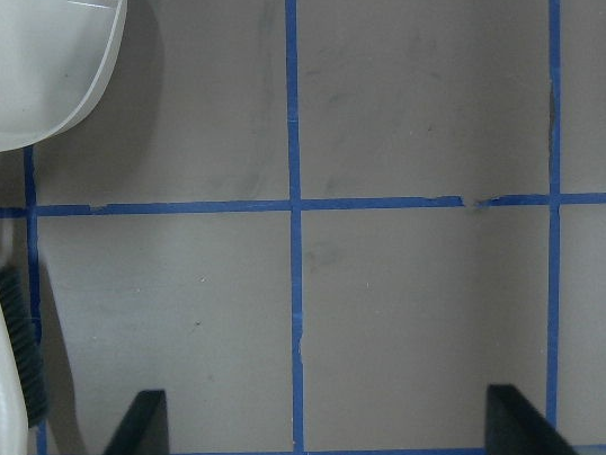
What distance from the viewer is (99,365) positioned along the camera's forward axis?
48.9cm

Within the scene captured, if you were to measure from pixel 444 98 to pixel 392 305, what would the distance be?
19.5 cm

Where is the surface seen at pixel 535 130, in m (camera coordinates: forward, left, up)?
(0.478, -0.210, 0.088)

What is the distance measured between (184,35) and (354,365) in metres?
0.340

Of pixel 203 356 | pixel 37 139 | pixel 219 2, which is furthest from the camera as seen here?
pixel 203 356

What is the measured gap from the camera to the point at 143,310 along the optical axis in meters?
0.485

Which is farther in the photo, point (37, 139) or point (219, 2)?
point (219, 2)

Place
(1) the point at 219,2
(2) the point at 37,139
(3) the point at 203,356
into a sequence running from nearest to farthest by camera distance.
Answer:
(2) the point at 37,139
(1) the point at 219,2
(3) the point at 203,356

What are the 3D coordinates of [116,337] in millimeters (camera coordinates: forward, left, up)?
(487, 174, -103)

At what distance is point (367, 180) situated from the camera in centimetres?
47.9

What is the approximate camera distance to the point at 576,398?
0.503 m

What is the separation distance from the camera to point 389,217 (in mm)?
483

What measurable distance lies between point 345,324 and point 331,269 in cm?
5.3

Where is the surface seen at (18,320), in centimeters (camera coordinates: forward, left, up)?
(46.0, 25.4, -8.3)

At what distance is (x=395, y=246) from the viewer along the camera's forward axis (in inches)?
19.10

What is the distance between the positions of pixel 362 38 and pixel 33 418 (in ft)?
1.480

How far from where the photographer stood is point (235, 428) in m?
0.497

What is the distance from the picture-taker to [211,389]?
494mm

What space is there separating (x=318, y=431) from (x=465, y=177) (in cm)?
27.4

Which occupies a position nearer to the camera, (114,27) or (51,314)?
(114,27)

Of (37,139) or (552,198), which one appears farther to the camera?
(552,198)

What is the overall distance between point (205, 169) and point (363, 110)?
153 mm

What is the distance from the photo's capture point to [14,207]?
1.553 ft
